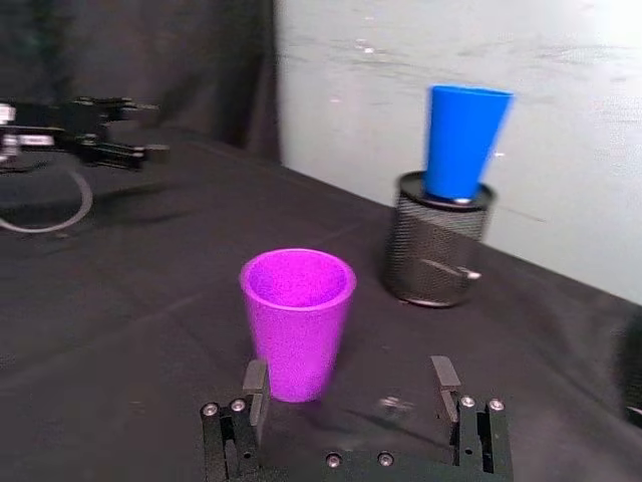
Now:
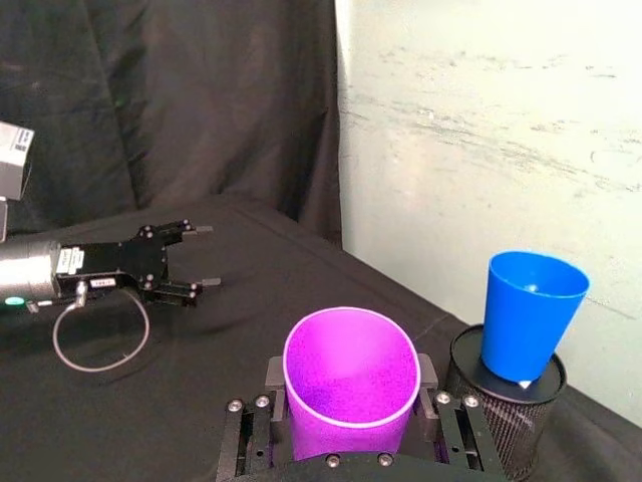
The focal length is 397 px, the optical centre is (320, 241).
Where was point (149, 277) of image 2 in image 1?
[90, 135]
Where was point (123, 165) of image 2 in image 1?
[46, 86]
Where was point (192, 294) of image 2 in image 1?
[137, 154]
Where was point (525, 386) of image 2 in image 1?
[461, 201]
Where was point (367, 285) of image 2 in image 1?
[311, 190]
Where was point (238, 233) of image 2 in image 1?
[177, 155]
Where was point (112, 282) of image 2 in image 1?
[47, 141]
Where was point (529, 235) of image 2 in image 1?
hidden
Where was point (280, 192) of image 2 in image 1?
[219, 131]
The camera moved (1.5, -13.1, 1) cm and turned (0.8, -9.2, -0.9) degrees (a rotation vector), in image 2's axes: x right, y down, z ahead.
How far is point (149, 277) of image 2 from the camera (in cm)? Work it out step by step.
In image 1: (90, 135)
Lens distortion: small
Corrected for the turn = (90, 135) rotated by (-0.8, 9.2, 0.9) degrees = (171, 146)
Parallax in y = 146 - 277 = -131 px
Pixels from centre = 146 - 241 = -95 px
Depth = (focal length * move down - pixels from centre * move ahead) / parallax = (397 * (-13.1) - (-95) * 1) / (-131) = (-5200.7 - (-95)) / (-131) = -5105.7 / (-131) = 39.0 cm
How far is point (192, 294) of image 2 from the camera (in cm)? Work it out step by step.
In image 1: (137, 154)
Lens distortion: small
Corrected for the turn = (137, 154) rotated by (-0.8, 9.2, 0.9) degrees = (211, 162)
Parallax in y = 162 - 294 = -132 px
Pixels from centre = 162 - 241 = -79 px
Depth = (focal length * move down - pixels from centre * move ahead) / parallax = (397 * (-13.1) - (-79) * 1) / (-132) = (-5200.7 - (-79)) / (-132) = -5121.7 / (-132) = 38.8 cm
